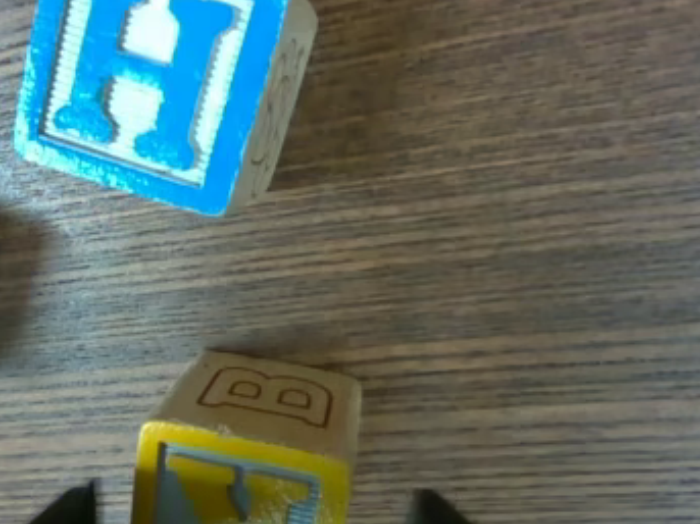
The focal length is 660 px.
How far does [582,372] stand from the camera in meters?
0.12

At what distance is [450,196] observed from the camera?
0.11 metres

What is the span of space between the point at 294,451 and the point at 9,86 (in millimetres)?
82

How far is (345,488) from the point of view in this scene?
9.1cm

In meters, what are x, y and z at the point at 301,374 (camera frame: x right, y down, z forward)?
(-0.009, 0.020, 0.115)

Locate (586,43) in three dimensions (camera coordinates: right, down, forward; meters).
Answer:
(0.035, -0.033, 0.107)

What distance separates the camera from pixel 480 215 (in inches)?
4.43

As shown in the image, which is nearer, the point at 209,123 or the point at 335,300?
the point at 209,123

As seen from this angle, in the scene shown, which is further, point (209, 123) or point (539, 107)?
point (539, 107)

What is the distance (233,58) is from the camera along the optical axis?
8.1cm

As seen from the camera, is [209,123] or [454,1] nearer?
[209,123]

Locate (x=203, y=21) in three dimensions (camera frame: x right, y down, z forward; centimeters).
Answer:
(-1.8, -2.9, 7.9)

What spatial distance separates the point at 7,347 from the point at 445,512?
3.47 inches

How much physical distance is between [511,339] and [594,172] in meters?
0.03

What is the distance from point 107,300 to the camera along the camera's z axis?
119 millimetres

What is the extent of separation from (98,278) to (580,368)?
0.281 feet

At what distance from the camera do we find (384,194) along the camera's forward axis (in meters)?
0.11

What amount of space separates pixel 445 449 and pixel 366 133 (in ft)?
0.19

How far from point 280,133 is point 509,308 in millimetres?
48

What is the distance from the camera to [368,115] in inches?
4.35

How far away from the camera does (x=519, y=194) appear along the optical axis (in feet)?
0.37
